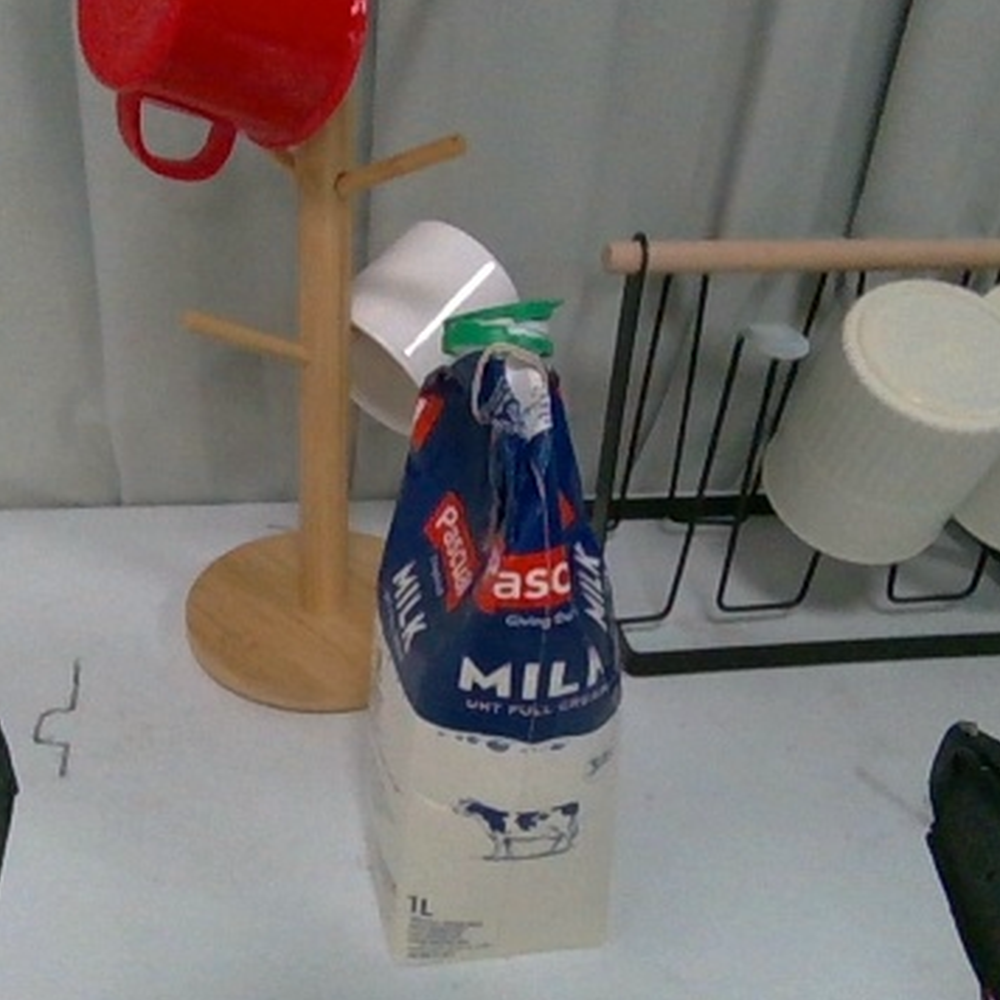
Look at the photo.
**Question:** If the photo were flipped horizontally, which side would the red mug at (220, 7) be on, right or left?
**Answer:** right

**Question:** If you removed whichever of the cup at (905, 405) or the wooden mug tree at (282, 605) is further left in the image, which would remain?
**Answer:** the cup

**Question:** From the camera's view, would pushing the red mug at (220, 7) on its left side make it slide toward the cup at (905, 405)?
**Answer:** yes

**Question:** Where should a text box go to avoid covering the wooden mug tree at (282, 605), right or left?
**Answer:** right

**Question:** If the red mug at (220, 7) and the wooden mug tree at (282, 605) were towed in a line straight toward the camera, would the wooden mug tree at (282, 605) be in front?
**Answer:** no

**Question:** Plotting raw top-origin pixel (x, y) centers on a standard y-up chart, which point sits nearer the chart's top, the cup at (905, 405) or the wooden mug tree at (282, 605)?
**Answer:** the wooden mug tree

